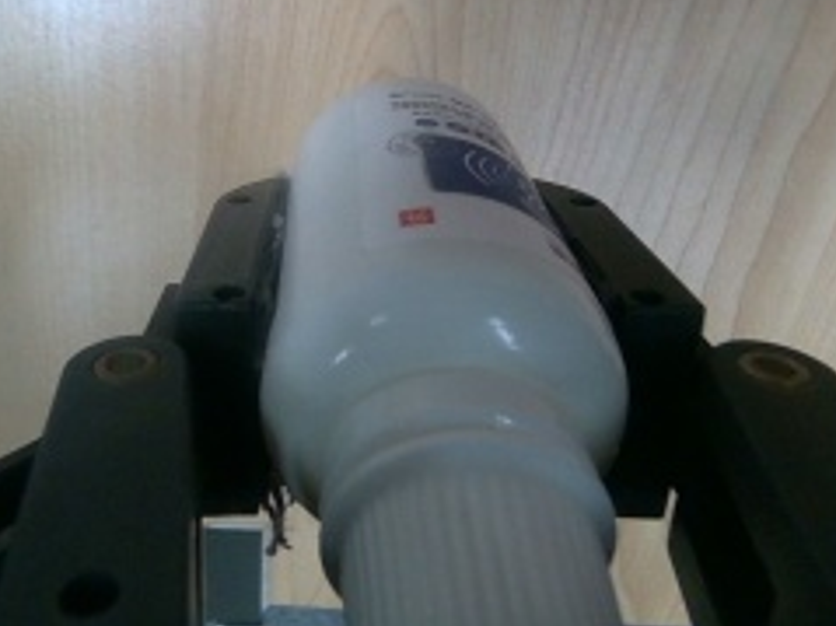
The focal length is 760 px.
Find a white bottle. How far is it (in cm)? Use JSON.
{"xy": [445, 382], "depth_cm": 6.3}
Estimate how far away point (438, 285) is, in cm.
6.7
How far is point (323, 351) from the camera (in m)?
0.07
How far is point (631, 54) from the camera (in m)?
0.19
